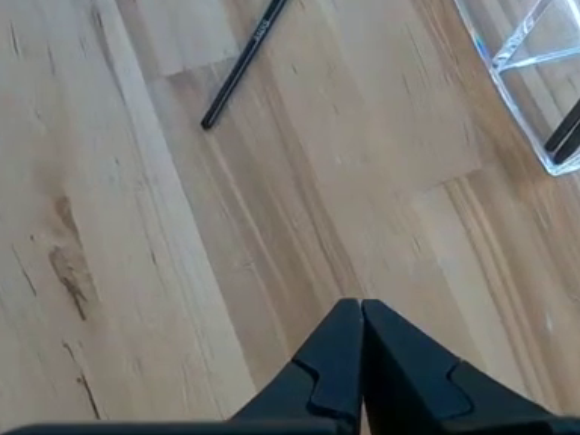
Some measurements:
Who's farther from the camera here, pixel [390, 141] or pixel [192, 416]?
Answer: Pixel [390, 141]
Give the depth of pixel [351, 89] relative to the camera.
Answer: 8.8 inches
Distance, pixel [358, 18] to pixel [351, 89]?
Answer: 1.5 inches
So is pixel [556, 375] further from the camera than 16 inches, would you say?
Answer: No
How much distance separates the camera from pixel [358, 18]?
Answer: 9.2 inches
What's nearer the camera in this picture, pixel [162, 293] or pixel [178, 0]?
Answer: Pixel [162, 293]
